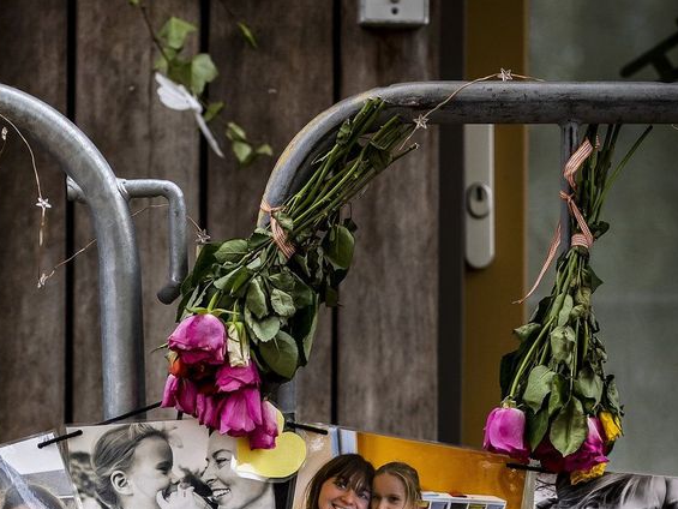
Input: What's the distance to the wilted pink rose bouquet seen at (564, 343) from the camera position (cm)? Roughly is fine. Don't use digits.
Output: One hundred fifty-five centimetres
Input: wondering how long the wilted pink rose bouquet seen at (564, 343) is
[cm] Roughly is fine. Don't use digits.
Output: Thirty-two centimetres
